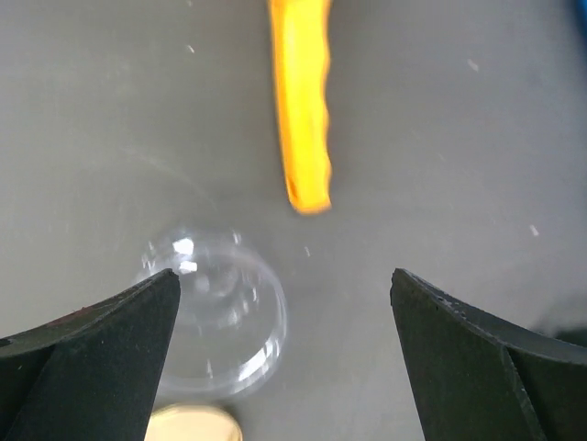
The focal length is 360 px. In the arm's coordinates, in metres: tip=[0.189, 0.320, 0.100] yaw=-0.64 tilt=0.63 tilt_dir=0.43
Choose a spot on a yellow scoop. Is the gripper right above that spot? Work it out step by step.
Yellow scoop: at (298, 20)
Where the gripper would land: (241, 215)
Error right in the picture: about 0.021 m
Error up in the picture: about 0.102 m
Picture right, in the arm's axes = (cos(yaw), sin(yaw)) = (cos(-0.64), sin(-0.64)) = (0.802, -0.597)
Picture up, in the arm's axes = (-sin(yaw), cos(yaw)) = (0.597, 0.802)
Move = error right * picture right + error up * picture up = 0.021 * (0.802, -0.597) + 0.102 * (0.597, 0.802) = (0.078, 0.069) m
New position = tip + move = (0.189, 0.320) + (0.078, 0.069) = (0.267, 0.389) m
Length of the move = sqrt(0.078^2 + 0.069^2) = 0.104 m
Lined up (within 0.02 m)? 0.104 >= 0.02, so no
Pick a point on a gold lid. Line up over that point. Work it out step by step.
Gold lid: at (176, 423)
Where the gripper would land: (241, 215)
Error right in the picture: about -0.053 m
Error up in the picture: about -0.153 m
Picture right, in the arm's axes = (cos(yaw), sin(yaw)) = (cos(-0.64), sin(-0.64)) = (0.802, -0.597)
Picture up, in the arm's axes = (-sin(yaw), cos(yaw)) = (0.597, 0.802)
Move = error right * picture right + error up * picture up = -0.053 * (0.802, -0.597) + (-0.153) * (0.597, 0.802) = (-0.134, -0.091) m
New position = tip + move = (0.189, 0.320) + (-0.134, -0.091) = (0.055, 0.229) m
Length of the move = sqrt((-0.134)^2 + (-0.091)^2) = 0.162 m
Lined up already (within 0.02 m)? 0.162 >= 0.02, so no
